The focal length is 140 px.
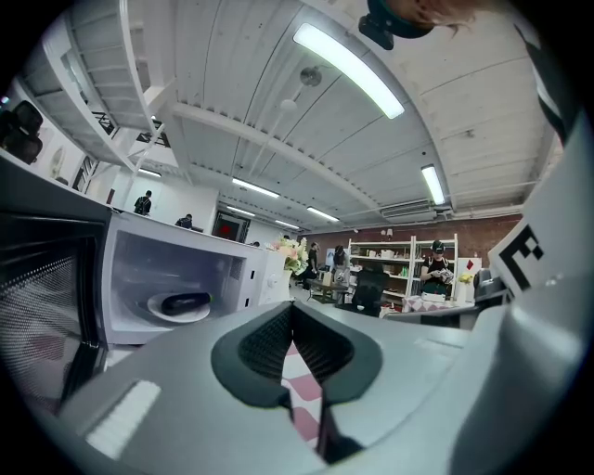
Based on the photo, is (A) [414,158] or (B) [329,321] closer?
(B) [329,321]

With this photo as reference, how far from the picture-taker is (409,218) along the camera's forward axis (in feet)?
10.210

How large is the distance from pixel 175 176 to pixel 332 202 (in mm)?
4726

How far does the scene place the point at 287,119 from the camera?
1.702 m

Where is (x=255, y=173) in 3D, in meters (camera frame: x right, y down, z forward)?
(-0.978, -1.464, 3.301)

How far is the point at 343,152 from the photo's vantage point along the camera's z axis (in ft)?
6.983

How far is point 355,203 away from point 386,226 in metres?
1.186

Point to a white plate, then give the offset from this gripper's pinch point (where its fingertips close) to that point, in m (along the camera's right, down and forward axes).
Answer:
(175, 314), offset (-0.264, 0.127, 0.110)

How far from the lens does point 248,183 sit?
301.6 cm

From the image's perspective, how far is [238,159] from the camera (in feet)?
9.177

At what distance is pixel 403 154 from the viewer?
5.716 feet

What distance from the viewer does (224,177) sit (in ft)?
11.539

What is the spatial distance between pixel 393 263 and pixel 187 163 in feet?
19.716

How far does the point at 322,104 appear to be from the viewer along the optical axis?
1376 mm

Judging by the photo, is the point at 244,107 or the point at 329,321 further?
the point at 244,107

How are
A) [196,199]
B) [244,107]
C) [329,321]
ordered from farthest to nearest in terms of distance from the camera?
1. [196,199]
2. [244,107]
3. [329,321]

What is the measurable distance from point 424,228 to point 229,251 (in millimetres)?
4363

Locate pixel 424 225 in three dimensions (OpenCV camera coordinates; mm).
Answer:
(3406, -157, 2874)
